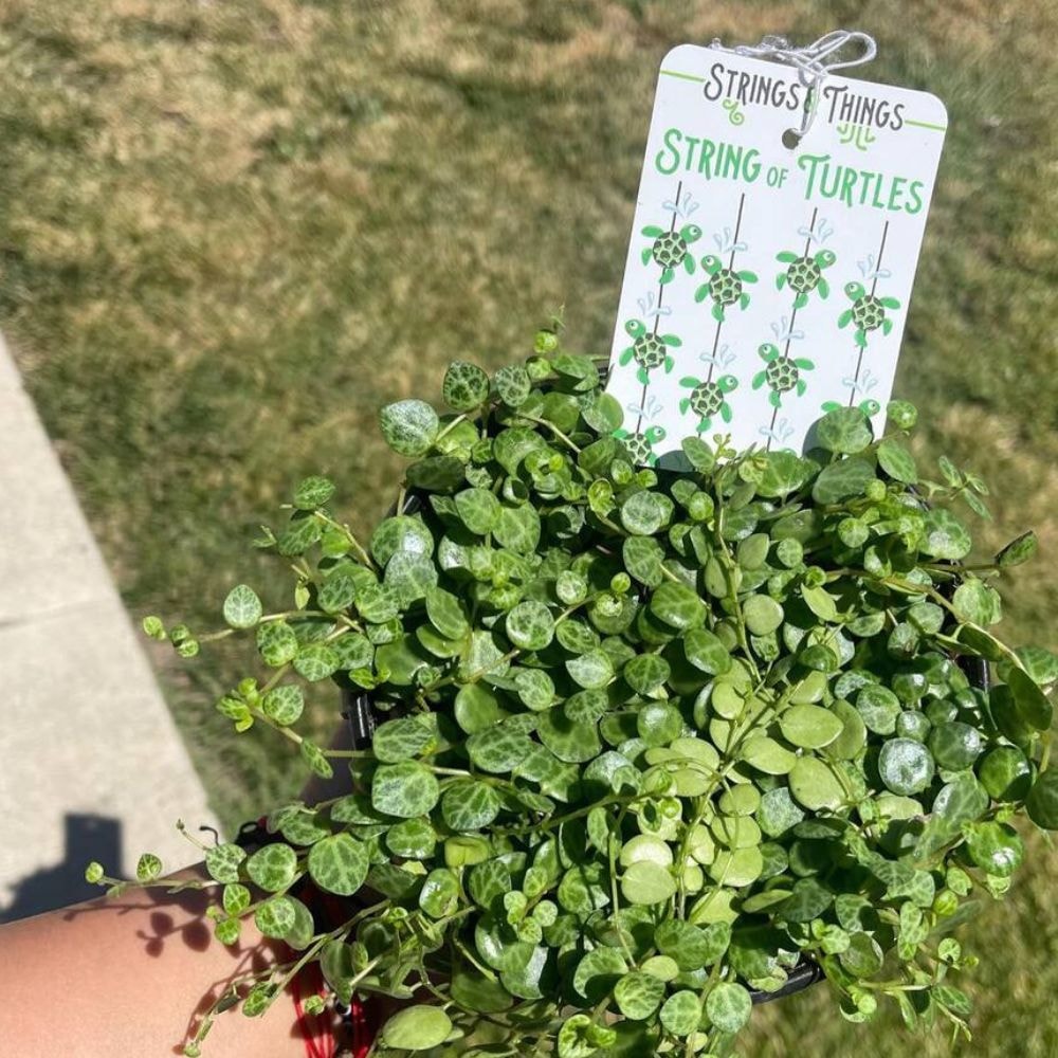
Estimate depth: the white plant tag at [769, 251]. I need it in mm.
Around 406 millimetres.
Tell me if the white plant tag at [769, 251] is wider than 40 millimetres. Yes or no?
Yes.
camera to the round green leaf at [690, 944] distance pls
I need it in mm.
Around 349 millimetres.
